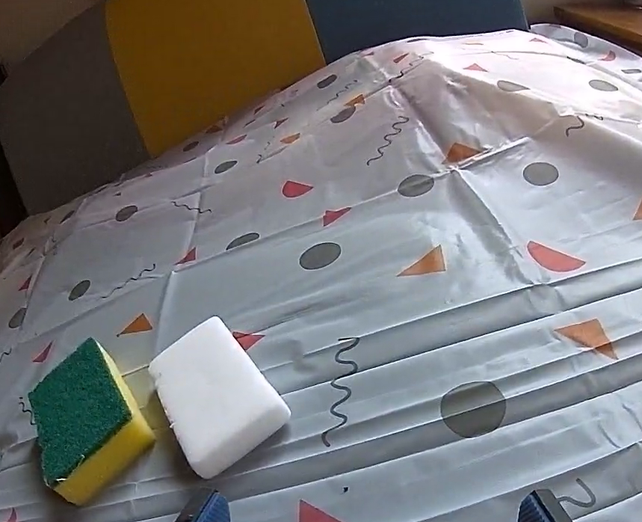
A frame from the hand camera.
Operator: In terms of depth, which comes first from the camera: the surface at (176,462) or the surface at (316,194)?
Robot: surface at (176,462)
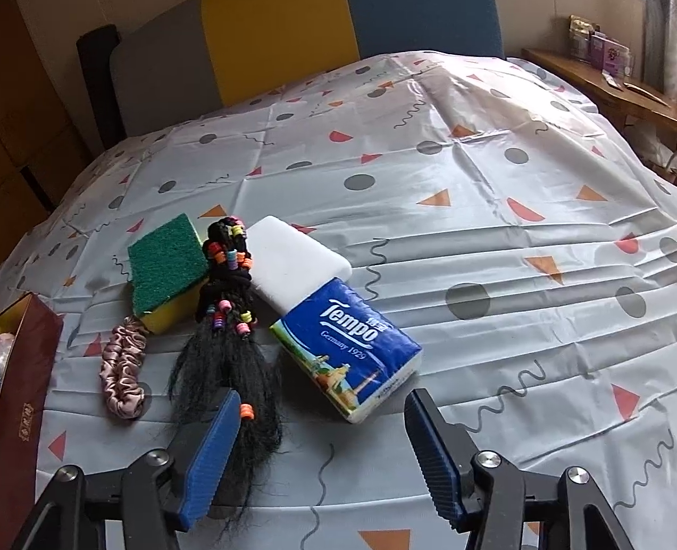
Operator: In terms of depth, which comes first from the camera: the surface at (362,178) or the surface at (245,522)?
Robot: surface at (245,522)
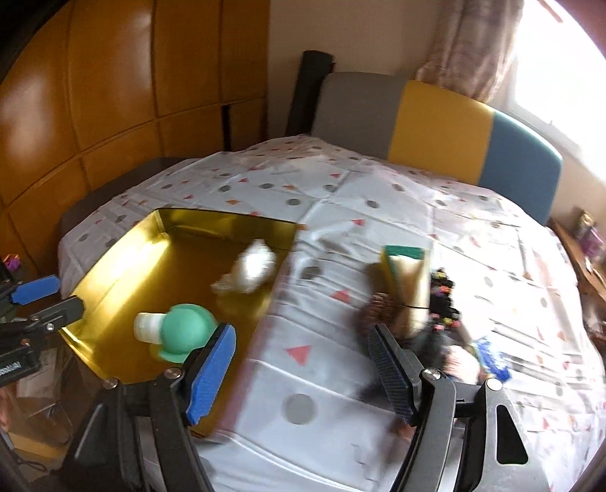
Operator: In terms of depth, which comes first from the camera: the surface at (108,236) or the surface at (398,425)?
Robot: surface at (398,425)
